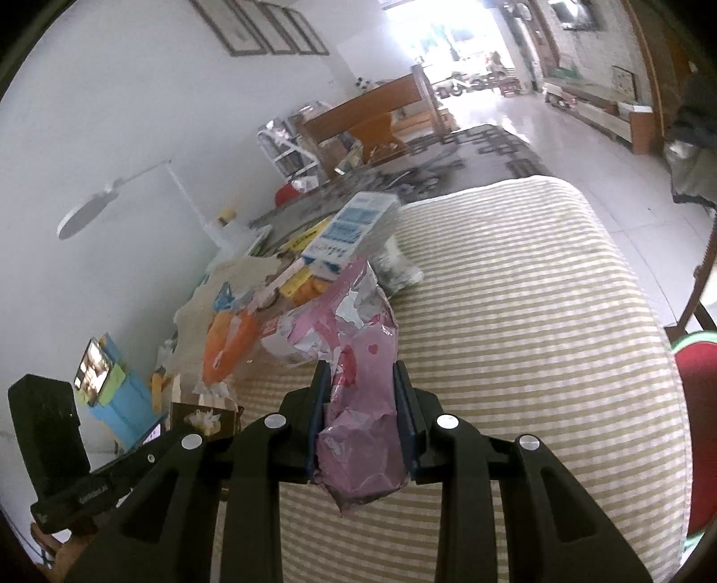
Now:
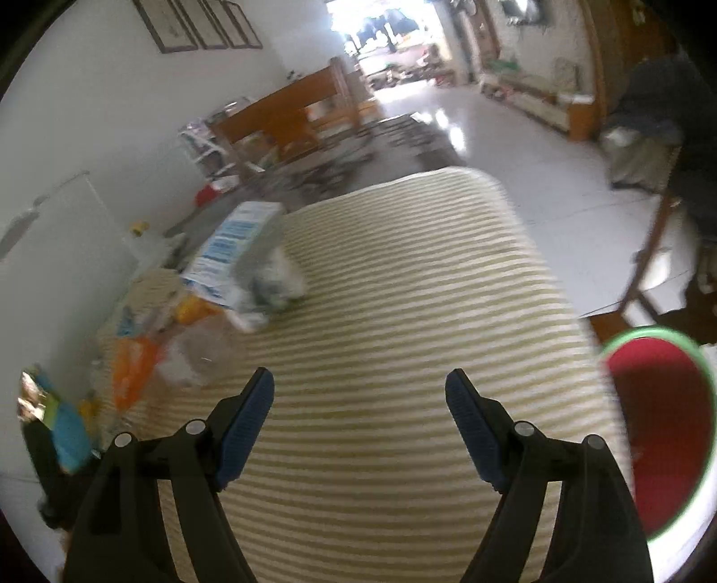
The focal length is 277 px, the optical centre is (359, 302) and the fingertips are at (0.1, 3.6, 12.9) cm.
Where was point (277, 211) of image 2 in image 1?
[394, 202]
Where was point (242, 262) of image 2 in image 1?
[362, 245]
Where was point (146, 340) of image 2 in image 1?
[247, 315]
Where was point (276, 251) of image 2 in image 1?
[391, 239]
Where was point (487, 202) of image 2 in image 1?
[576, 208]
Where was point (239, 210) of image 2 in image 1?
[355, 199]
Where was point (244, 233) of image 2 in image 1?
[364, 219]
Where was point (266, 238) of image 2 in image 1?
[384, 226]
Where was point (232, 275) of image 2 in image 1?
[354, 256]
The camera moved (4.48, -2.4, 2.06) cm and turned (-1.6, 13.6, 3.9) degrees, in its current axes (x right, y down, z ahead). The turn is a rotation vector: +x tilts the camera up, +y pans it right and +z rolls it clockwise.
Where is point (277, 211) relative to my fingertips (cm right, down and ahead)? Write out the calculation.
Same point in image 1: (394, 202)
Lens distortion: too large to triangulate
Depth ≈ 25.4 cm
Right of the camera ≈ -8.1 cm
Down from the camera ≈ -8.9 cm
From the fingertips = (right, down, depth) - fingertips = (-8.1, -8.9, 25.4) - (0.1, 3.6, 12.9) = (-8.2, -12.5, 12.5) cm
If I closed now, would that point be between the fingertips? no
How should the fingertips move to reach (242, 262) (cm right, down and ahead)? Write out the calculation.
Same point in image 1: (362, 245)
Lens distortion: too large to triangulate
Depth ≈ 22.9 cm
Right of the camera ≈ -10.4 cm
Down from the camera ≈ -3.6 cm
From the fingertips = (right, down, depth) - fingertips = (-10.4, -3.6, 22.9) - (0.1, 3.6, 12.9) = (-10.5, -7.2, 10.0) cm
If I closed now, would that point be between the fingertips? no
